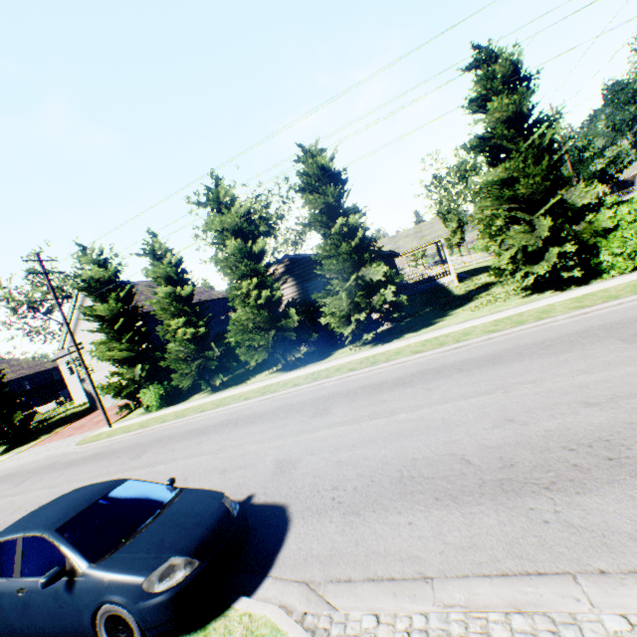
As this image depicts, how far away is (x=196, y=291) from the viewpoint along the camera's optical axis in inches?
1497

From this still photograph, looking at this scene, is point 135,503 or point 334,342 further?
point 334,342

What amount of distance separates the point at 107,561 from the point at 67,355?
143 feet

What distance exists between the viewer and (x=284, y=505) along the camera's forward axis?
5.85 metres

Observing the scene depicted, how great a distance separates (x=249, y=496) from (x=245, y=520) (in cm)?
172

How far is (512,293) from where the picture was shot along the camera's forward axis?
55.1ft

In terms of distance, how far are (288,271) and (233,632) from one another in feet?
63.2

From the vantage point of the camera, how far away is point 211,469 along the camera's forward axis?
28.3ft

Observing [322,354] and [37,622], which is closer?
[37,622]

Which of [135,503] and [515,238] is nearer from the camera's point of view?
[135,503]

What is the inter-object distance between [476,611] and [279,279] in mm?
16526

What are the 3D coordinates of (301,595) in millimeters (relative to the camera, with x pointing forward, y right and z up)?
(3896, -213, -3391)

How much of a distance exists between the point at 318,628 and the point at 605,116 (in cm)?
10717

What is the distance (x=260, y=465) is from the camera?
7812 mm

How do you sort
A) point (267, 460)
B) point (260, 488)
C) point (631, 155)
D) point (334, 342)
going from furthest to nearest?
point (631, 155) → point (334, 342) → point (267, 460) → point (260, 488)

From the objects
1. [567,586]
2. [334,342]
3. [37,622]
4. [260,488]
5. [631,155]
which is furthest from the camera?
[631,155]

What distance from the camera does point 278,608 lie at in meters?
3.74

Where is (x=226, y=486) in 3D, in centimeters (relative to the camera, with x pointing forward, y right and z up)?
(740, -214, -390)

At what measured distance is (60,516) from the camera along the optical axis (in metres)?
4.74

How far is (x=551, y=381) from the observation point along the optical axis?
667cm

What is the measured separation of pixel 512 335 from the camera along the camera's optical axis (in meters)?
10.4

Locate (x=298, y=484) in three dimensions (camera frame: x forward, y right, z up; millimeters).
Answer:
(6363, -408, -3311)

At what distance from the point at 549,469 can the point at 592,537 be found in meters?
1.16
